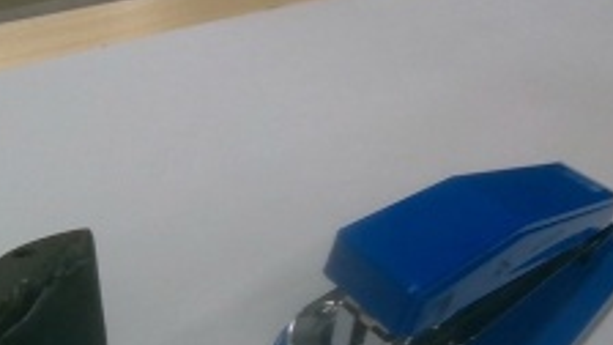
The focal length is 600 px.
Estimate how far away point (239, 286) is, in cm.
18.7
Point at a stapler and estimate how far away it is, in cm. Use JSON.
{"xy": [480, 272], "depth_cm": 12.8}
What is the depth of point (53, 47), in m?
0.34
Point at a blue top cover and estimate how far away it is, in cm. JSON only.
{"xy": [455, 239], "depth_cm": 13.0}
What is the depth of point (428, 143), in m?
0.26
